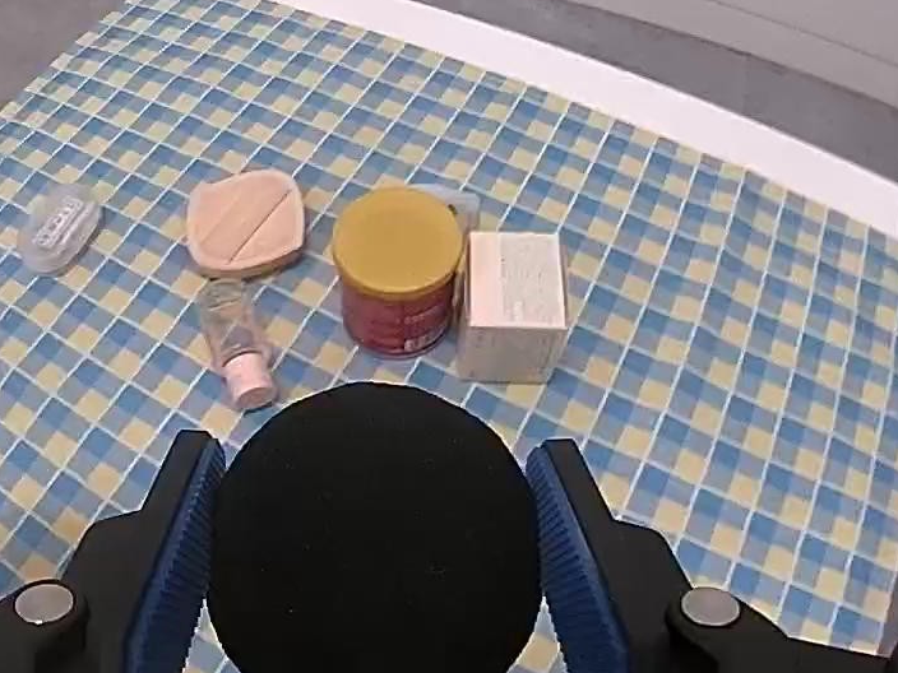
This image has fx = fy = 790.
**Question:** Turned upside down by a half turn, would the image show the wooden dish near [245, 224] in its left half?
[a] yes
[b] no
**Answer:** [b] no

**Question:** The checked cloth near [722, 417] should sit in the middle of the final image. Trimming is not allowed, only adding canvas: which side, right or left?
[a] right
[b] left
**Answer:** [a] right

**Question:** To slide the checked cloth near [722, 417] toward the centre of the photo, which side of it should I push, right or left?
[a] left
[b] right
**Answer:** [b] right

